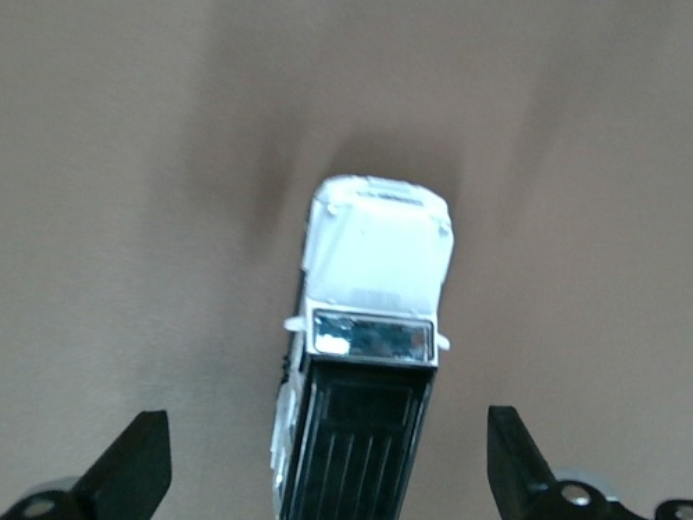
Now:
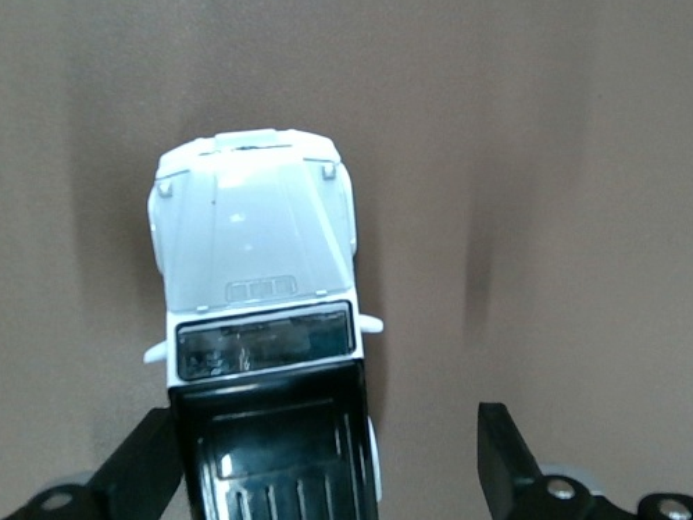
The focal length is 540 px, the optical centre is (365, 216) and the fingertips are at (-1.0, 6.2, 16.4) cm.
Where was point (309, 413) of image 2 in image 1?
[393, 393]
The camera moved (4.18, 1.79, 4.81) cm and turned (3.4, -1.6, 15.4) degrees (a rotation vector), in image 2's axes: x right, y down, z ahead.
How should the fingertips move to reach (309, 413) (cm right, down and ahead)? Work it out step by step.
Match in image 1: (393, 393)
Lens distortion: small
With the camera's turn undone = (393, 393) rotated by (-3.4, 1.6, -15.4) degrees = (460, 413)
Disparity in x = 460 - 309 = 151 px
Pixels from centre = 460 - 365 = 95 px
Depth = (focal length · move right - pixels from centre · move ahead) / disparity = (540 · 4.18 - 95 · 4.81) / 151 = (2257.2 - 456.95) / 151 = 1800.25 / 151 = 11.9 cm
Right of the camera = (x - centre x) · depth / focal length = (309 - 365) · 11.9 / 540 = -1.2 cm
Down from the camera = (y - centre y) · depth / focal length = (413 - 216) · 11.9 / 540 = 4.3 cm
Offset = (right, down, depth) - fingertips = (-1.2, 4.3, 11.9) - (-1.0, 6.2, 16.4) = (-0.2, -1.9, -4.5) cm
Between the fingers? no
